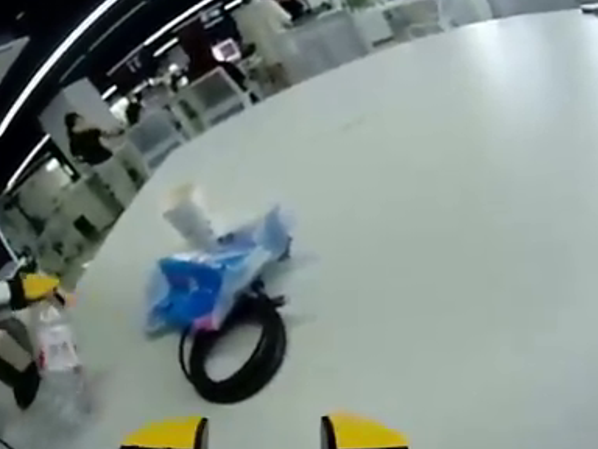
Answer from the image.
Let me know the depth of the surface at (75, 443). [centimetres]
25.6 centimetres
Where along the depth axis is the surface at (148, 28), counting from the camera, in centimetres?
463.4 centimetres
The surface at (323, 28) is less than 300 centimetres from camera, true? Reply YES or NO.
YES
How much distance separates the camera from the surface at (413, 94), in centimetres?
56.4 centimetres
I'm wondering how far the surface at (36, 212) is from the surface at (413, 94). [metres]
5.469 metres
